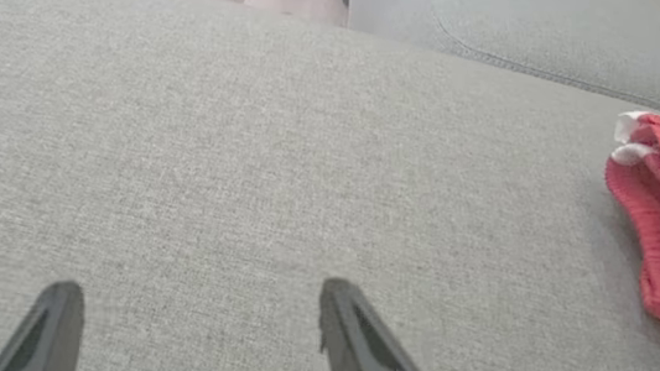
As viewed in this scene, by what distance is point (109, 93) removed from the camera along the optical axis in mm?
278

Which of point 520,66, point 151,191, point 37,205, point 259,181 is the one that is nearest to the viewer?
point 37,205

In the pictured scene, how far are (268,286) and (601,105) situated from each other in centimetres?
32.7

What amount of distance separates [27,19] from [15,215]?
0.598 feet

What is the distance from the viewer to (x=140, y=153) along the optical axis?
0.801ft

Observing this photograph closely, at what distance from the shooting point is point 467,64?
1.492 feet

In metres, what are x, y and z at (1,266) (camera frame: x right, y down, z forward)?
(-0.106, 0.026, 0.179)

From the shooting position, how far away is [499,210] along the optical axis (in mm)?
283

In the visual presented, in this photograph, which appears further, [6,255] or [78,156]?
[78,156]

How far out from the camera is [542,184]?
312mm

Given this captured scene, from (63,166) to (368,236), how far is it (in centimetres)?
12.2

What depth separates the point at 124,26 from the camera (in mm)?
353

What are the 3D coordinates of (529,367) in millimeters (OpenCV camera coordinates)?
(66, 61, 214)

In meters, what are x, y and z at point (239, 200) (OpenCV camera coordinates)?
(-0.035, 0.006, 0.238)

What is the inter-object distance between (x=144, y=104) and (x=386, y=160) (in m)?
0.115

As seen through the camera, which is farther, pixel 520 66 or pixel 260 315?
pixel 520 66

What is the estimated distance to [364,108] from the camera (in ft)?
1.092

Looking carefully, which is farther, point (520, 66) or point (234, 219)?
point (520, 66)

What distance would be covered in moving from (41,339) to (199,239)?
5.34 inches

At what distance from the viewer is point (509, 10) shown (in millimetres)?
737

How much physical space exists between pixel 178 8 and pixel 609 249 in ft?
0.955

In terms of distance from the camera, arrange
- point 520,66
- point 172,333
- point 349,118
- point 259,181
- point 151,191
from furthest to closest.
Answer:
point 520,66, point 349,118, point 259,181, point 151,191, point 172,333

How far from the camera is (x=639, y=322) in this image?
248mm
